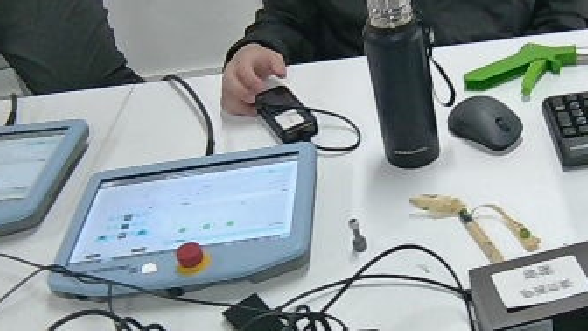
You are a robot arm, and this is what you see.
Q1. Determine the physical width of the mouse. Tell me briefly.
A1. That'd be about 6.4 cm.

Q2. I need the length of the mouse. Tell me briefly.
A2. That's around 9.4 cm.

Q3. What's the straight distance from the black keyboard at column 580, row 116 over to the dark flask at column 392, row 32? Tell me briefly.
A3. Close to 26.7 cm.

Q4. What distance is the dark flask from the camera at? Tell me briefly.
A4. Depth: 89.6 cm.

